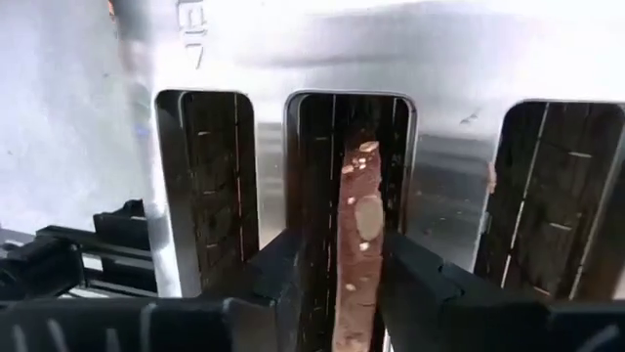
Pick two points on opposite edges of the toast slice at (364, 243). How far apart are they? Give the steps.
Actual size ≈ 1.1 cm
Opposite edges: (338, 242), (382, 244)
Size in the image = sqrt((382 - 338)^2 + (244 - 242)^2) = 44 px
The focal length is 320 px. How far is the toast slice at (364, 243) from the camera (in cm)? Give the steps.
Depth = focal length * actual size / size in the image = 320 * 1.1 / 44 = 8.0 cm
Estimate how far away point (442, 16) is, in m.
0.070
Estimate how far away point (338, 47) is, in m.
0.078
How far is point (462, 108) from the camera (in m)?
0.075
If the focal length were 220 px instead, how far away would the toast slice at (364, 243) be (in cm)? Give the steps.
Depth = focal length * actual size / size in the image = 220 * 1.1 / 44 = 5.5 cm
